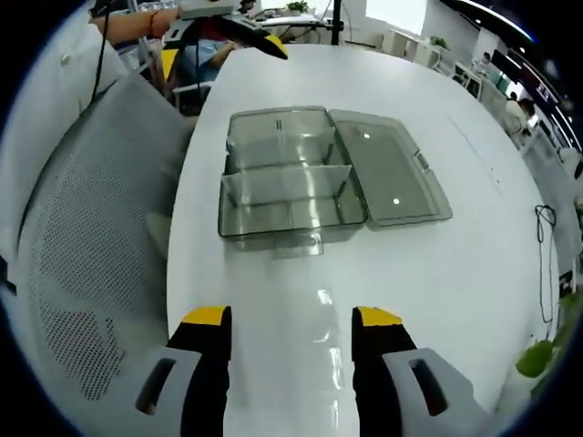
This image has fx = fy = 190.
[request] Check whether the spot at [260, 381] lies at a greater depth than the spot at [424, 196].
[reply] nope
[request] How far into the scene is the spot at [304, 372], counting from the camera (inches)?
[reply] 5.1 inches
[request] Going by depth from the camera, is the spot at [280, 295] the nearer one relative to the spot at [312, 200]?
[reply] yep
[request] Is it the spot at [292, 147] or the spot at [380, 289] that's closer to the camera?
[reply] the spot at [380, 289]
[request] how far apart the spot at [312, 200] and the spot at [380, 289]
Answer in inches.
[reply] 4.4 inches
